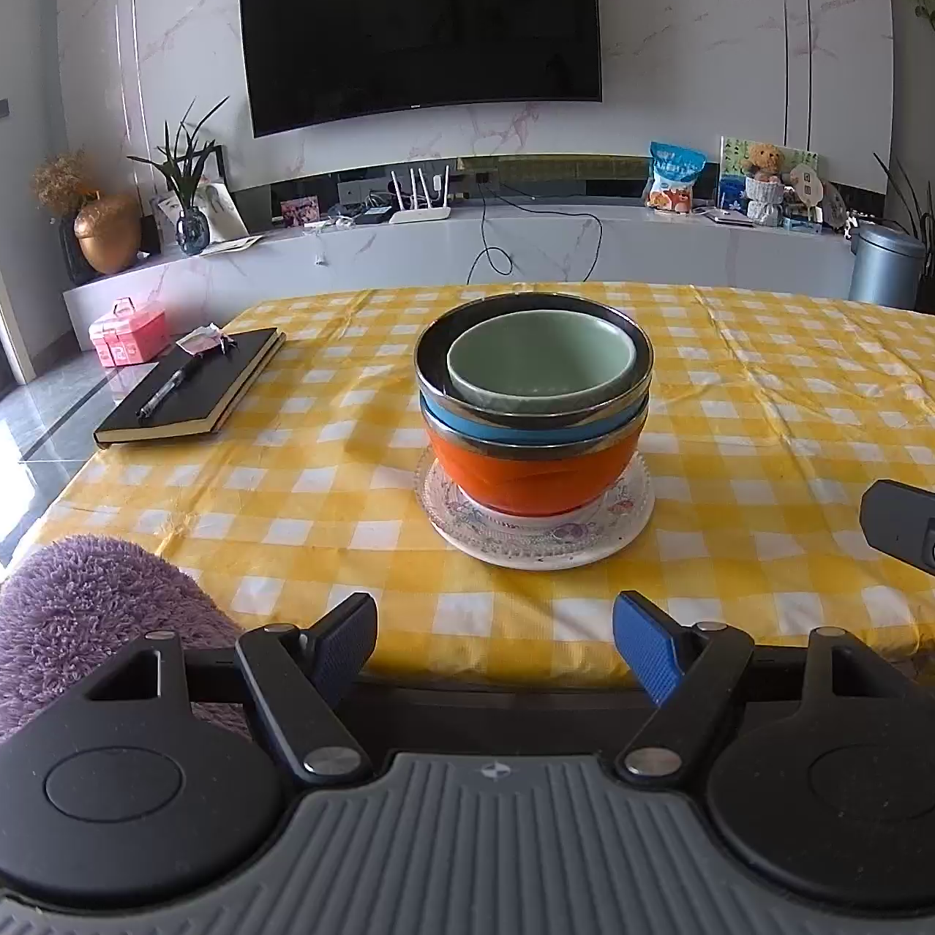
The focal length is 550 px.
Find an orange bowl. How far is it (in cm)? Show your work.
Pixel: (518, 487)
Edge pixels: (443, 469), (624, 470)
Apparent span = √((624 − 443)² + (470 − 469)²) = 181 px
Physical span ≈ 9.7 cm
Distance = focal length × physical span / apparent span = 550 × 9.7 / 181 = 29.5 cm
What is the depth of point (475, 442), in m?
0.26
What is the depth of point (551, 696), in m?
0.26
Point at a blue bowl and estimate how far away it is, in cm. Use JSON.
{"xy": [497, 434], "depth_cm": 25.1}
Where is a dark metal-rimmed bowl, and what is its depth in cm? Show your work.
Pixel: (432, 348)
Edge pixels: (415, 361), (652, 361)
Apparent span = 652 − 415 = 237 px
Physical span ≈ 12.1 cm
Distance = focal length × physical span / apparent span = 550 × 12.1 / 237 = 28.1 cm
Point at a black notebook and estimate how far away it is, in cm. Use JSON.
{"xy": [200, 404], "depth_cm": 44.1}
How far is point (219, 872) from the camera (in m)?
0.04
